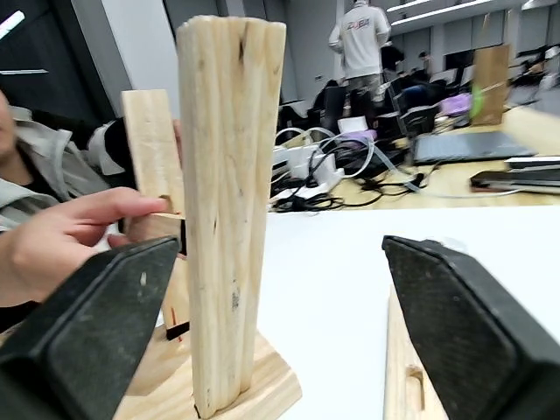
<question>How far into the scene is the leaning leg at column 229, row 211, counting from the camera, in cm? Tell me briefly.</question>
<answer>The leaning leg at column 229, row 211 lies at roughly 11.4 cm from the camera.</answer>
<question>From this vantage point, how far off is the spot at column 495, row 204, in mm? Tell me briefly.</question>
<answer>The depth of the spot at column 495, row 204 is 428 mm.</answer>
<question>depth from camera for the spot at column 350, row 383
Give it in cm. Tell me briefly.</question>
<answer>The spot at column 350, row 383 sits 20.5 cm from the camera.</answer>
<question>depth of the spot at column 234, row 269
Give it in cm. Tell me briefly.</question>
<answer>The spot at column 234, row 269 sits 12.7 cm from the camera.</answer>
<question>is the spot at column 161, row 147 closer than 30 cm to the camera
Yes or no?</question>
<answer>yes</answer>
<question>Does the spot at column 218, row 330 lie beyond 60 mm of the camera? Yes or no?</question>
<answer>yes</answer>
